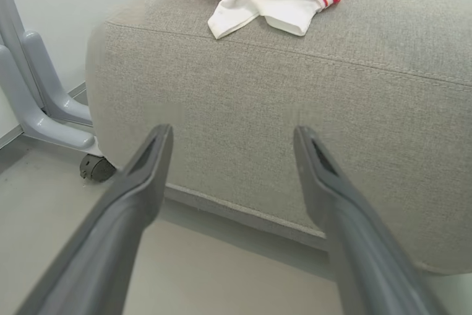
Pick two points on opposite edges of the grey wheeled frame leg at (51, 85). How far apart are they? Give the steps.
Actual size ≈ 17.5 cm
Endpoints: (21, 40), (76, 122)
Apparent size = sqrt((76 - 21)^2 + (122 - 40)^2) = 99 px
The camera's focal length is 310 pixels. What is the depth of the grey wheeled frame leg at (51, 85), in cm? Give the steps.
Depth = focal length * actual size / apparent size = 310 * 17.5 / 99 = 54.8 cm
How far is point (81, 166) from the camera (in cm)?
53.2
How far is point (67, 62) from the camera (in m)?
0.636
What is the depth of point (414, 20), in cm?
29.0
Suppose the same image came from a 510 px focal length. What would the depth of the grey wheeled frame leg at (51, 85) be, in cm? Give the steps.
Depth = focal length * actual size / apparent size = 510 * 17.5 / 99 = 90.2 cm
